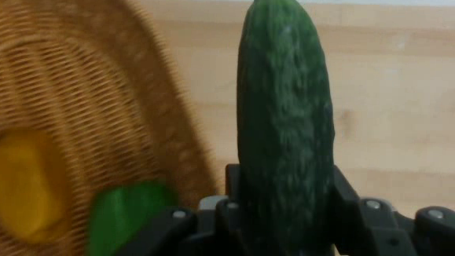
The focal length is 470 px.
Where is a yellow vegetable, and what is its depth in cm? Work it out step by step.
Position in the image: (24, 185)
Endpoints: (25, 129), (25, 240)
Apparent size = 240 - 129 = 111 px
Physical size: about 8.6 cm
Distance = focal length * physical size / apparent size = 470 * 8.6 / 111 = 36.4 cm
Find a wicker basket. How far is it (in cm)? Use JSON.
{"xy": [71, 61], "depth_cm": 40.5}
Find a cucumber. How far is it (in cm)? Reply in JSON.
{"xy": [284, 104], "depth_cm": 14.5}
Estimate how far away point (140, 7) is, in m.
0.349
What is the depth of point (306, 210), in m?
0.146
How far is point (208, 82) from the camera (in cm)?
41.9
